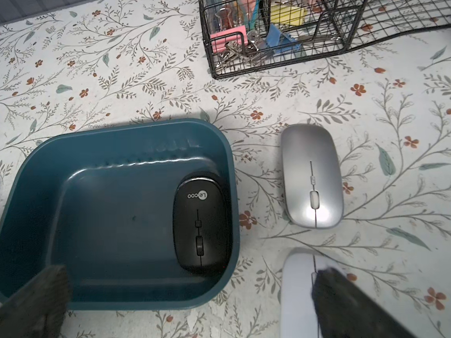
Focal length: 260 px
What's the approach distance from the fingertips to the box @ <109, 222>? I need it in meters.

0.172

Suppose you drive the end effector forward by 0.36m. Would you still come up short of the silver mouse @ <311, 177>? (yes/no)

no

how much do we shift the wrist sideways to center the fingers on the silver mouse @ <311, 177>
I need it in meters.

right by 0.119

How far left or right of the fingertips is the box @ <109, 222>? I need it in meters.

left by 0.102

